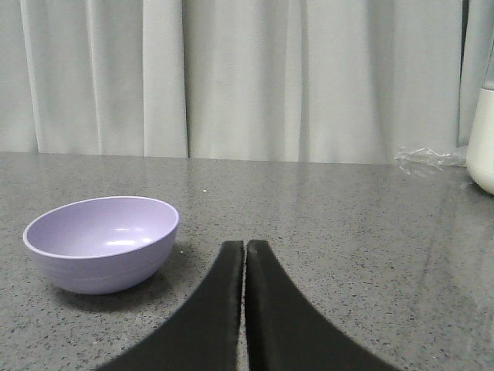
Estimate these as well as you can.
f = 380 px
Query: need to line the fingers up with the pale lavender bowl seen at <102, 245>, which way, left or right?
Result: left
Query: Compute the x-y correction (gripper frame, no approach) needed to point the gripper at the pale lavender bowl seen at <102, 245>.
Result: 5.8 in left, then 5.5 in down
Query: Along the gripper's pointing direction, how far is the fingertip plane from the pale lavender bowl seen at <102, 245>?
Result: 9.7 in
